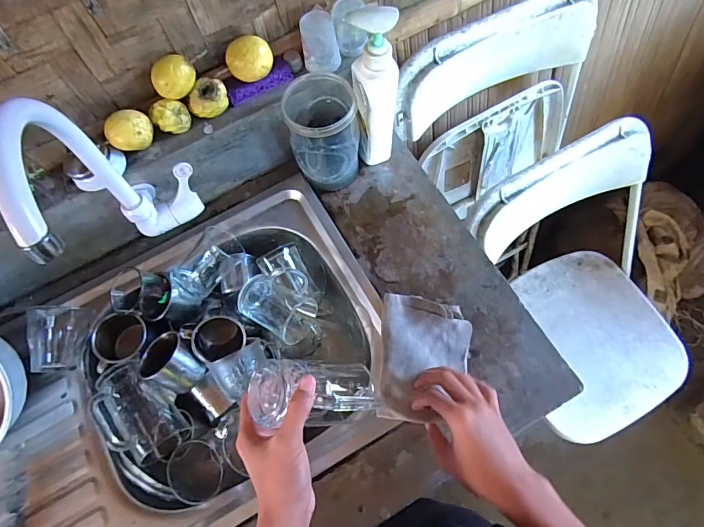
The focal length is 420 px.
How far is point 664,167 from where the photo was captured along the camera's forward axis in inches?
59.77

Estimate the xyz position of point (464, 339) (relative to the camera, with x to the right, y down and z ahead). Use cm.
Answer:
(14.9, 10.0, 55.4)

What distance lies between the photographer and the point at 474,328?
1.877 feet

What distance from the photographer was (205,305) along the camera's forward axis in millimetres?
676

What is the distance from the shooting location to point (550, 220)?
4.115 ft

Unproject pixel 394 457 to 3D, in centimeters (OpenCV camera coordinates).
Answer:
(5.2, 24.2, 52.0)

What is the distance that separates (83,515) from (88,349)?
0.21m

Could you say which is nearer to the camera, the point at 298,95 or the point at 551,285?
the point at 298,95

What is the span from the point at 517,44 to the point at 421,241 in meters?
0.41

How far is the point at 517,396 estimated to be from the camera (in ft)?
1.76

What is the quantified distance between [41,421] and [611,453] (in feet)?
4.64

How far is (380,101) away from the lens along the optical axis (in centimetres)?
55.7

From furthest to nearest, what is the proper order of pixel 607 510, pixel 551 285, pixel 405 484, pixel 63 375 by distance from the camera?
pixel 607 510 → pixel 551 285 → pixel 63 375 → pixel 405 484

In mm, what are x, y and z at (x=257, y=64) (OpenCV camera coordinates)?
(-123, -261, 549)

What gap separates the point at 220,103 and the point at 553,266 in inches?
35.09

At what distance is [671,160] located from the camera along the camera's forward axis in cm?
148.8

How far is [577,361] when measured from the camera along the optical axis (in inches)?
38.99

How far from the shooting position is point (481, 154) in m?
0.88

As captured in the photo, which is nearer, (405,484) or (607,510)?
(405,484)

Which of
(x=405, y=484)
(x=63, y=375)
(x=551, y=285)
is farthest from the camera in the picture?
(x=551, y=285)

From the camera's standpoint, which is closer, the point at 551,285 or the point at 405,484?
the point at 405,484

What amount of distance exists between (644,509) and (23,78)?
170.0cm

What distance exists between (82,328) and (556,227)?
1226mm
